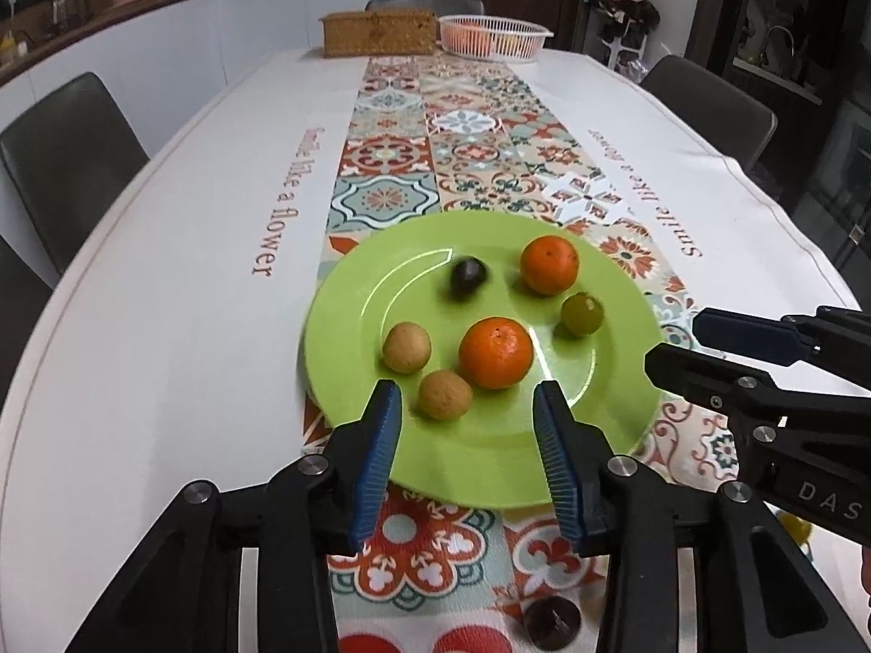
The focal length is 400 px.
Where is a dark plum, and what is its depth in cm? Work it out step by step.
Position in the image: (467, 278)
Edges: (450, 294), (480, 260)
Size in pixels = sqrt((480 - 450)**2 + (294 - 260)**2) = 45 px
Physical size ~ 3.0 cm
Distance from the camera = focal length * physical size / size in pixels = 400 * 3.0 / 45 = 26.7 cm
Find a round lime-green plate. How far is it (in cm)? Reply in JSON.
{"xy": [472, 466], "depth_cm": 17.8}
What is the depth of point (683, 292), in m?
0.30
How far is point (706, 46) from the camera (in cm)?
134.9
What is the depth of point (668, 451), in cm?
20.1
